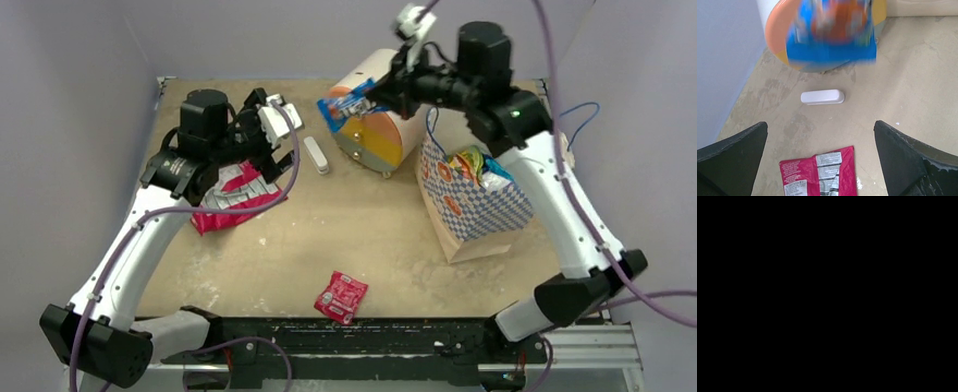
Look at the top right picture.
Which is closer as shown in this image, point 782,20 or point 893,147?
point 893,147

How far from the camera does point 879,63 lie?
44.1 cm

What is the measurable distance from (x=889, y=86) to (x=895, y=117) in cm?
7.5

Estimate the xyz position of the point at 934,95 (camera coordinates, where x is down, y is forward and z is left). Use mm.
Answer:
(-6, 380, -228)

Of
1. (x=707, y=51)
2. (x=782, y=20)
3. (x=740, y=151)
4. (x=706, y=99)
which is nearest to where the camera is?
(x=740, y=151)

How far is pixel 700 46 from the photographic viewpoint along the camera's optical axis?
0.469m

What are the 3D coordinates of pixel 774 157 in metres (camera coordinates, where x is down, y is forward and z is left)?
(0.160, 0.493, 0.143)

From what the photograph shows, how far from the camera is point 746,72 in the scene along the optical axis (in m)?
0.604

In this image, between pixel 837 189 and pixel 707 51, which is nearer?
pixel 837 189

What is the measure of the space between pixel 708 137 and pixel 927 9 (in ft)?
2.325

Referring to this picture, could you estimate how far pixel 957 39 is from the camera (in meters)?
0.386

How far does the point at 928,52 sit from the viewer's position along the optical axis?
0.403 meters

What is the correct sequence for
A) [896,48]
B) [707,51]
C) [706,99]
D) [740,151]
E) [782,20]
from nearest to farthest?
[740,151] → [782,20] → [896,48] → [707,51] → [706,99]

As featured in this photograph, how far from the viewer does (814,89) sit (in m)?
0.493

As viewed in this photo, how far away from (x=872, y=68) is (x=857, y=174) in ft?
0.824

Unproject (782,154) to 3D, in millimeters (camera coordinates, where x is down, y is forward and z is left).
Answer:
(150, 485, 119)

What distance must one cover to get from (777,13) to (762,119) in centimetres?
35.3

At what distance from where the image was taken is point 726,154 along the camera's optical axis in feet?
0.292

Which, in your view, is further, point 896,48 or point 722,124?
point 722,124

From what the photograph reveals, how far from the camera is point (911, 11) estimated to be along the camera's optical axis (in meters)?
0.397

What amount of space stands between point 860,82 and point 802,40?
0.352 m

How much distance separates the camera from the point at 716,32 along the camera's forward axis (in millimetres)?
487
